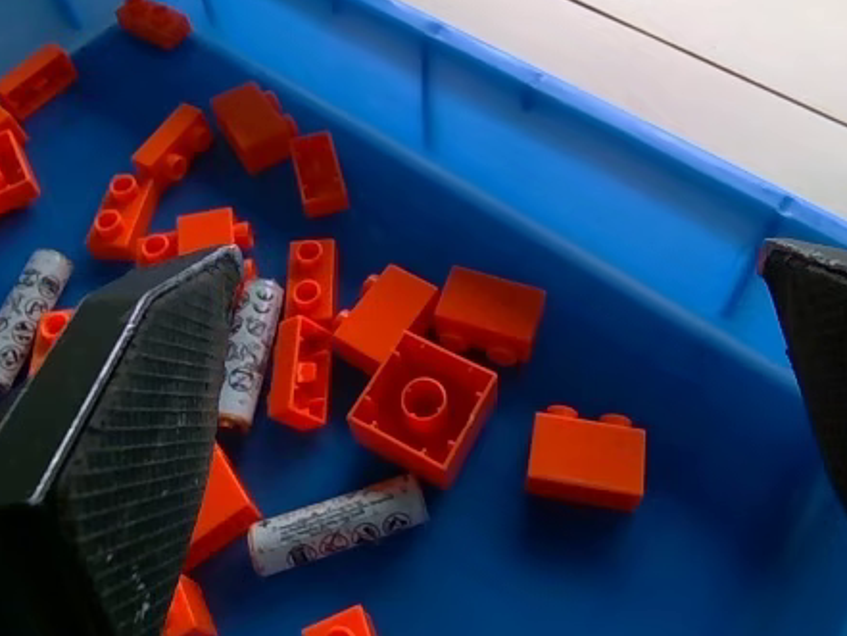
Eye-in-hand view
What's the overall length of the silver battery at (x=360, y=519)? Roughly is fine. 0.05 meters
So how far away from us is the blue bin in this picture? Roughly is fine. 0.26 meters
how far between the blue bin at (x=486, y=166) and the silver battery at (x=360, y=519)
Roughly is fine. 0.12 meters
